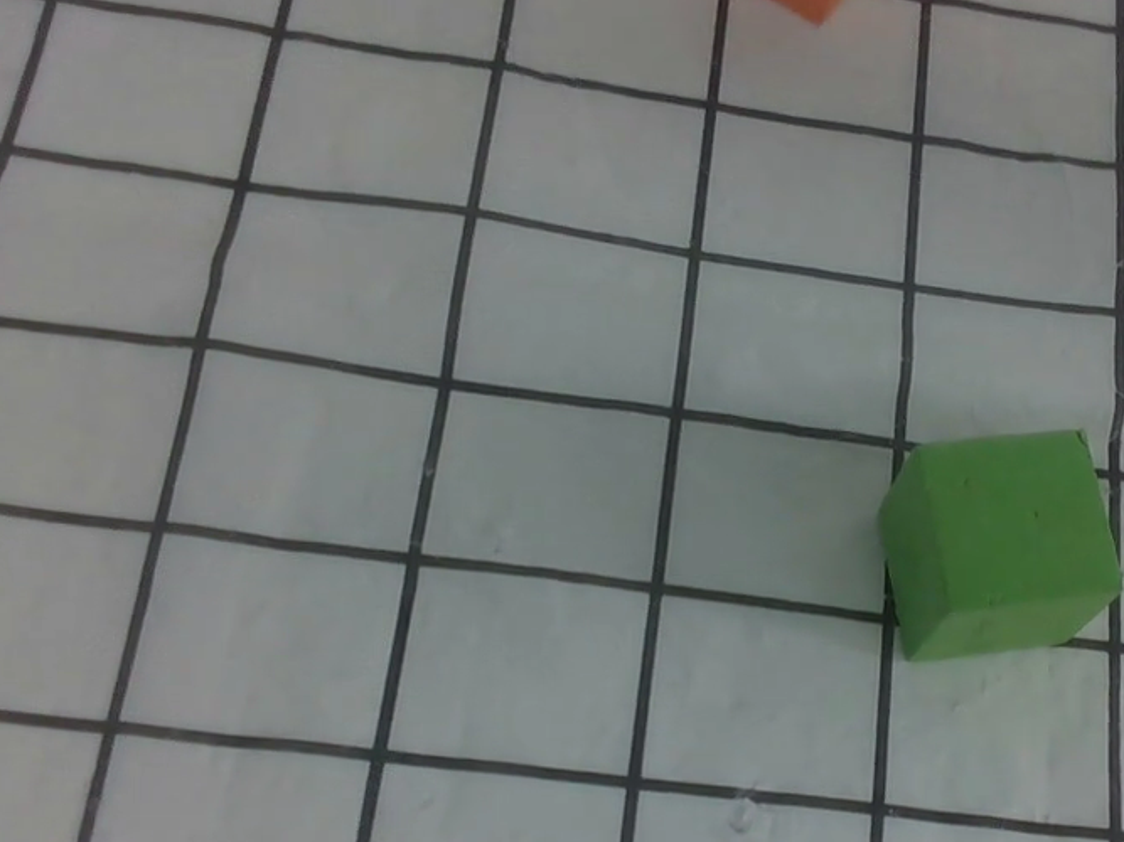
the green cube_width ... 2 in
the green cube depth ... 11 in
